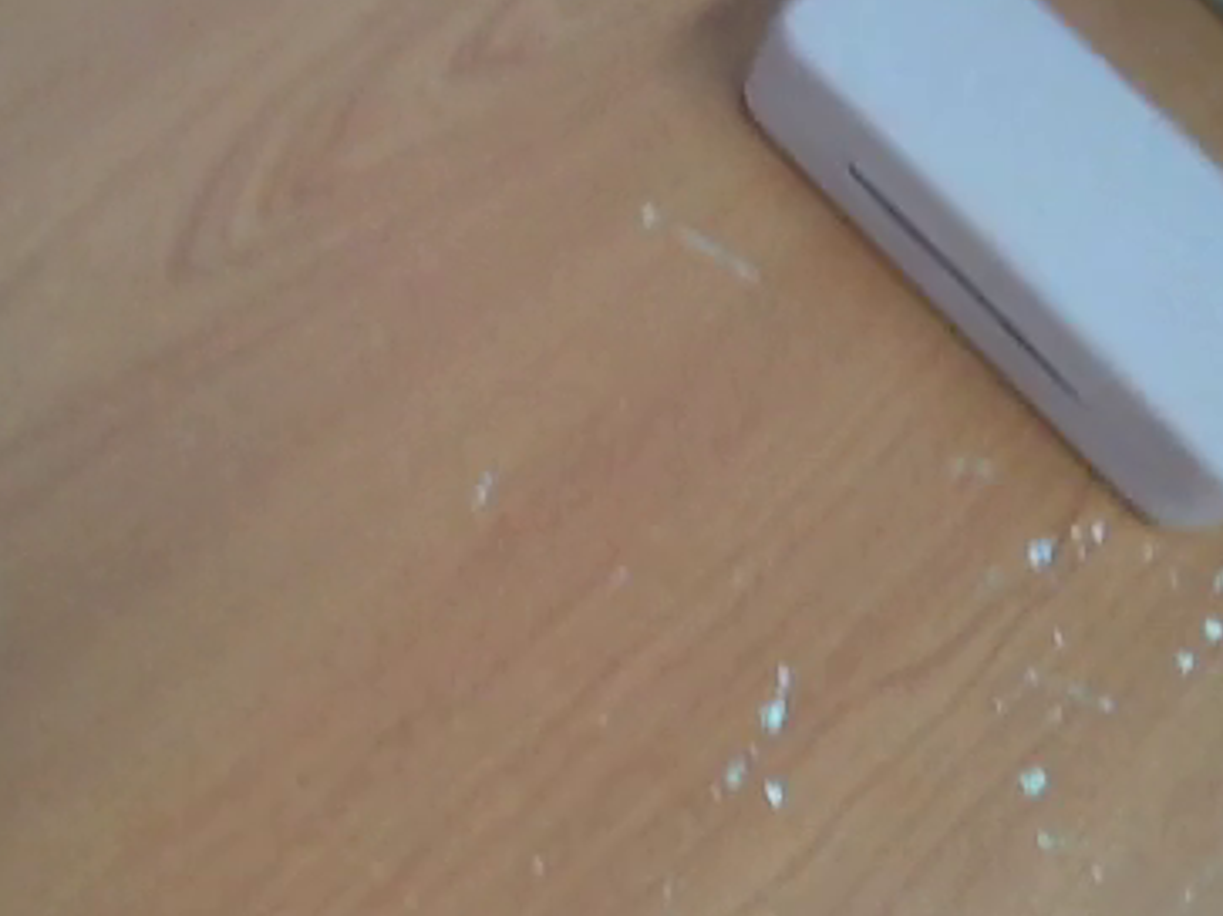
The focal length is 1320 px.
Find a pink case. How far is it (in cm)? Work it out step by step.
Pixel: (1153, 311)
Edges: (957, 325), (1164, 118)
Apparent size = √((1164 − 957)² + (325 − 118)²) = 293 px
Real size ≈ 7.3 cm
Depth = focal length × real size / apparent size = 1320 × 7.3 / 293 = 32.9 cm
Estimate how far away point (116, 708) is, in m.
0.27
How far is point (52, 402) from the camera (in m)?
0.29
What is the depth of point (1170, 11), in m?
0.39
